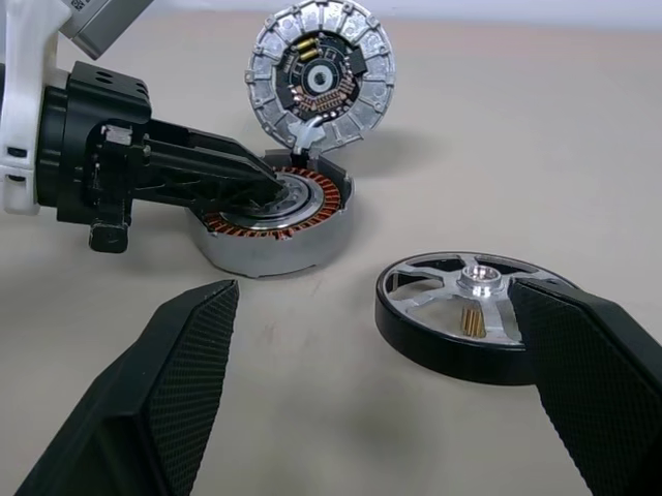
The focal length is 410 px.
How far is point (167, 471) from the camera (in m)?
0.061
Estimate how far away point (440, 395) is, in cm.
16.1
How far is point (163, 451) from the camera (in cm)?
6.0
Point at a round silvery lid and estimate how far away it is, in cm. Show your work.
Position in the image: (321, 74)
Endpoints: (251, 102), (391, 46)
Apparent size = sqrt((391 - 251)^2 + (102 - 46)^2) = 151 px
Actual size: about 9.1 cm
Depth = focal length * actual size / apparent size = 410 * 9.1 / 151 = 24.7 cm
